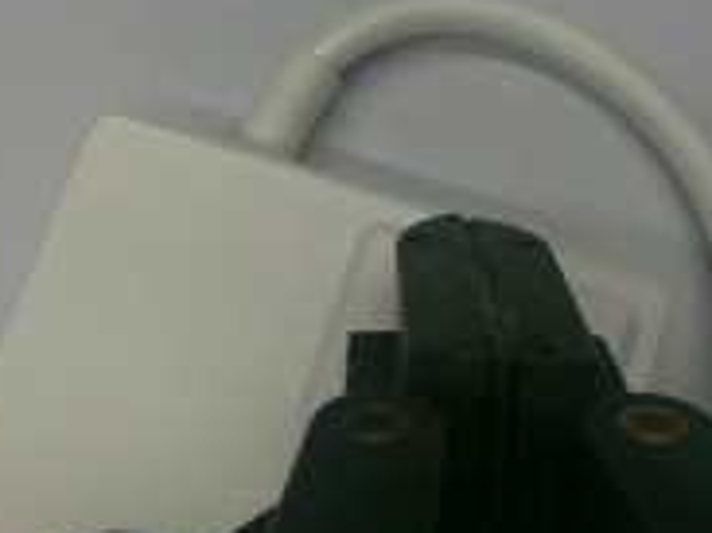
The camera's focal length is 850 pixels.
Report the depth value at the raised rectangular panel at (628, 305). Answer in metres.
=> 0.105 m.
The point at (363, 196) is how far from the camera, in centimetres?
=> 11.5 cm.
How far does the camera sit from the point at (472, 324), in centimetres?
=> 7.9 cm.
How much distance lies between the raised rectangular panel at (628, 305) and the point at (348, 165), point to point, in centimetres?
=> 5.4 cm.
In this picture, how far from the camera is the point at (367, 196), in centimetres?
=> 11.5 cm.
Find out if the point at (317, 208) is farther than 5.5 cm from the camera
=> Yes.
